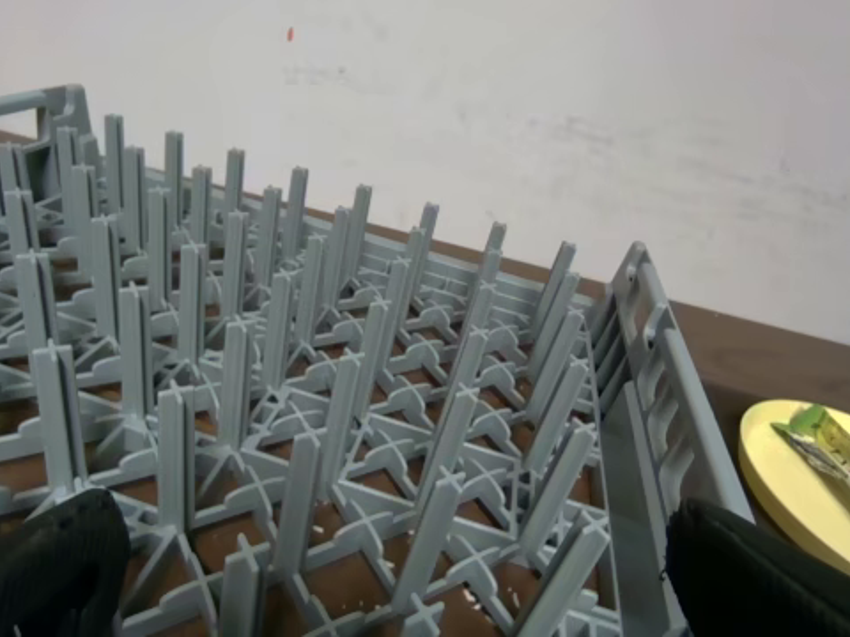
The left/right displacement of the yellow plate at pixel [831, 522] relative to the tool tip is 27.1 cm right.
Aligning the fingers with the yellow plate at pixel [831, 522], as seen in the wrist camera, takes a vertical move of 19.9 cm down.
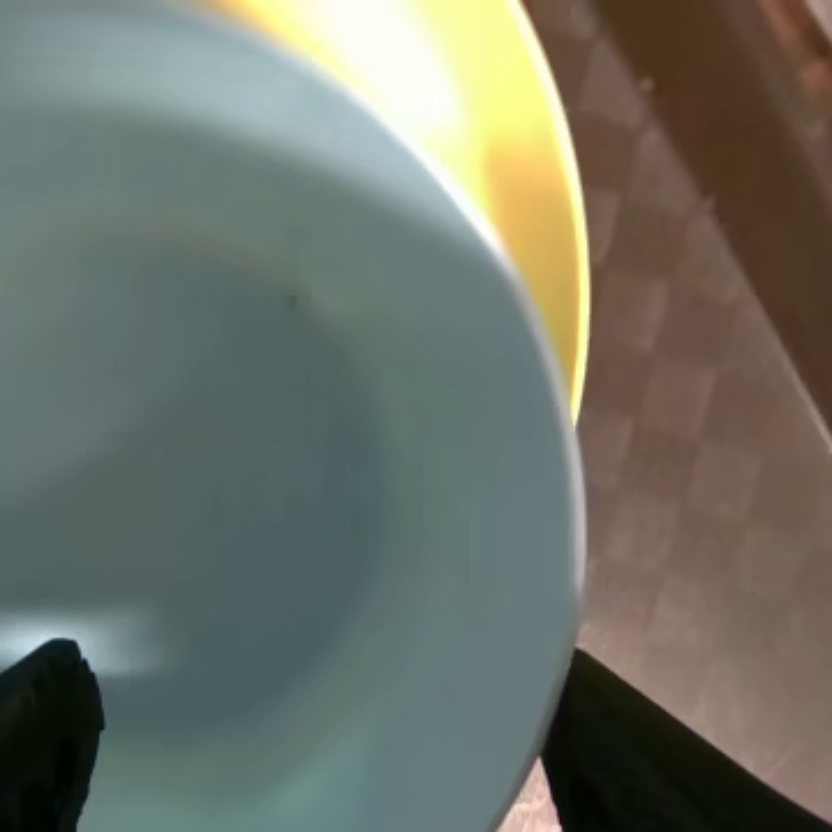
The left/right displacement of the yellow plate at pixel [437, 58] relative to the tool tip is 1.9 cm right.
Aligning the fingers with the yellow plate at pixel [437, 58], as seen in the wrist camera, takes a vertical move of 7.1 cm up.
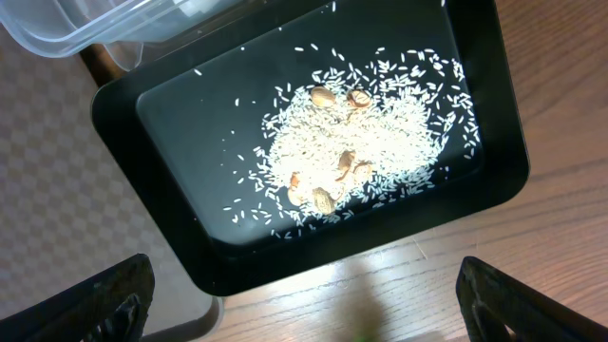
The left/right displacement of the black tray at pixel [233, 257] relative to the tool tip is 6.5 cm left.
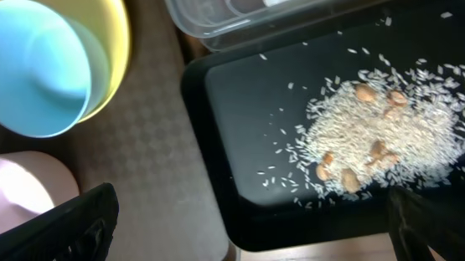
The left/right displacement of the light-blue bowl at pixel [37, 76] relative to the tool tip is 22.2 cm left.
